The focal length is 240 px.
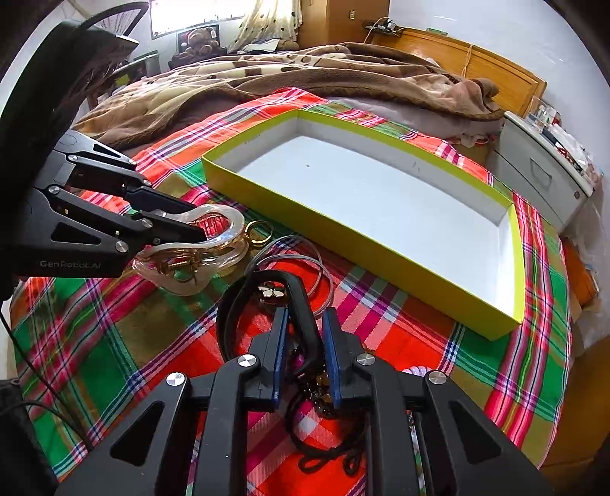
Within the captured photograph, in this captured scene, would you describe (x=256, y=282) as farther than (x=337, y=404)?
Yes

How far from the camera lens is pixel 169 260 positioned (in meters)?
0.123

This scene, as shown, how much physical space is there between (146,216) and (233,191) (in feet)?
0.273

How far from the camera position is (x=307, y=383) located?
104 mm

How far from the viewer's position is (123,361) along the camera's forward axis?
107 mm

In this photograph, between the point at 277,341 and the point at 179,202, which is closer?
the point at 277,341

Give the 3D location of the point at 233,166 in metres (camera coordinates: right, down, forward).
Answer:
(-0.070, -0.089, 0.216)

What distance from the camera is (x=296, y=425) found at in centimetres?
10.1

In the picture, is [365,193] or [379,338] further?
[365,193]

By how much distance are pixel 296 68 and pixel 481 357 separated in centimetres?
92.9

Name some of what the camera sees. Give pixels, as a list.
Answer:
- black bangle [301, 305]

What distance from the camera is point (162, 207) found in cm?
14.2

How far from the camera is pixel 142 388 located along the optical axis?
0.325ft

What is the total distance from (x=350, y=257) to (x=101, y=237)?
0.480 feet

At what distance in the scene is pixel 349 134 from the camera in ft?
0.787

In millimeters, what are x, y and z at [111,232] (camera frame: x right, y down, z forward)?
(-96, -12, 88)

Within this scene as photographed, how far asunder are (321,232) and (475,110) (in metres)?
0.788

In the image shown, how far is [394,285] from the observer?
0.150 meters
